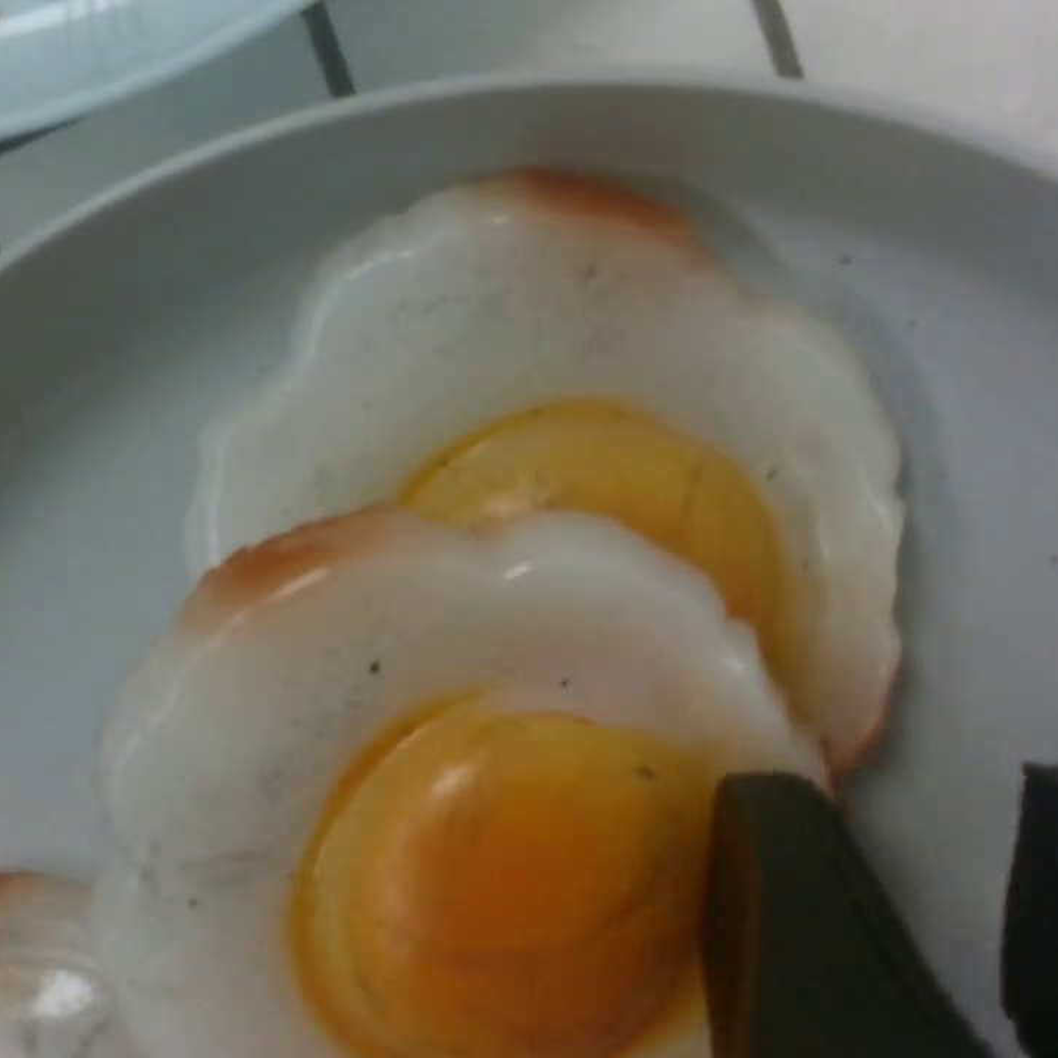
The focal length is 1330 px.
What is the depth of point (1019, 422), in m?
0.131
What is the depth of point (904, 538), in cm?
13.6
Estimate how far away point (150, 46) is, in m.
0.138
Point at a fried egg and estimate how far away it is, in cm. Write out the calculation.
Pixel: (542, 365)
Edge pixels: (294, 345), (900, 531)
Size in the image = √((900 − 294)² + (531 − 345)²) = 634 px
True size ≈ 6.4 cm
Distance from the camera = focal length × true size ÷ size in the image = 1330 × 6.4 ÷ 634 = 13.4 cm
